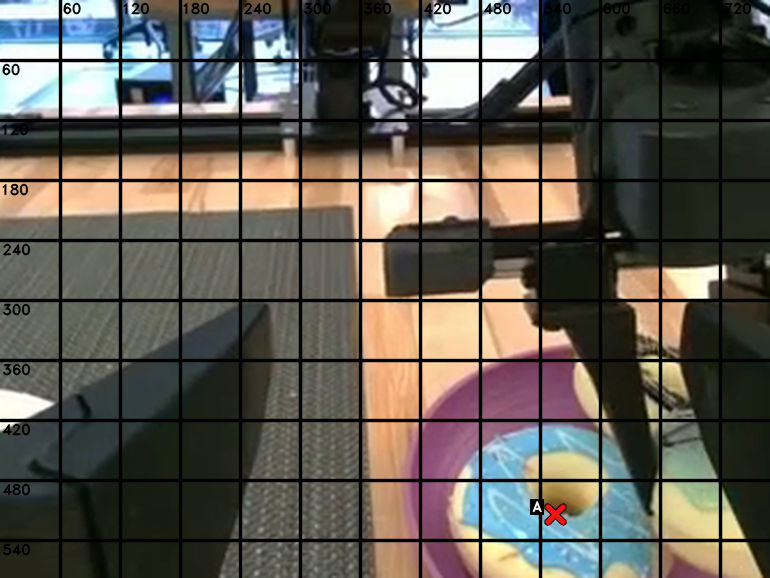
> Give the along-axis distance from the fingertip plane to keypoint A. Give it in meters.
That'd be 0.132 meters.
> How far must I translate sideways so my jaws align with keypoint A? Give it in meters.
Probably 0.043 meters right.
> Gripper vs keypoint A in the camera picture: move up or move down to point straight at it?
Down in the wrist-cam view.
